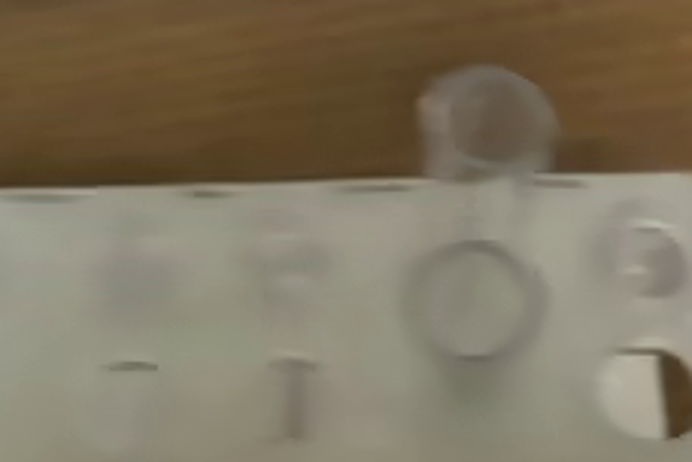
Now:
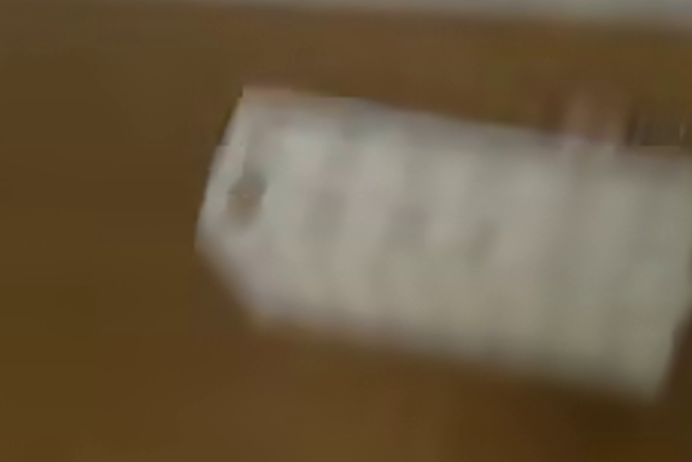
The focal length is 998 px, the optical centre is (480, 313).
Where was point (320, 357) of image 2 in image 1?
out of view
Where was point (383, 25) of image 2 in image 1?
[88, 24]
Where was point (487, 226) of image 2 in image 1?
[292, 370]
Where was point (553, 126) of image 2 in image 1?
[390, 143]
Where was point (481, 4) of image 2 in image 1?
out of view
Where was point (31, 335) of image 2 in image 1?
out of view
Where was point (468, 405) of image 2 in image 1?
out of view
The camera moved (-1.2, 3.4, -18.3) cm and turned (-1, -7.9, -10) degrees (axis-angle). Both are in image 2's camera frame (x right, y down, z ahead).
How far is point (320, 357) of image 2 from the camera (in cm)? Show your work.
Same point in image 1: out of view, so can't triangulate
Depth: about 43.4 cm
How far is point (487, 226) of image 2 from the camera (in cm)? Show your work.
Same point in image 1: (292, 370)
Lens distortion: small
With the camera's turn undone = (292, 370) rotated by (1, 7.9, 10) degrees = (426, 331)
Shift in y = 331 - 226 = 105 px
Pixels from centre = 331 - 313 = 18 px
Depth = (focal length * move down - pixels from centre * move ahead) / shift = (998 * 3.4 - 18 * (-18.3)) / 105 = (3393.2 - (-329.4)) / 105 = 3722.6 / 105 = 35.5 cm
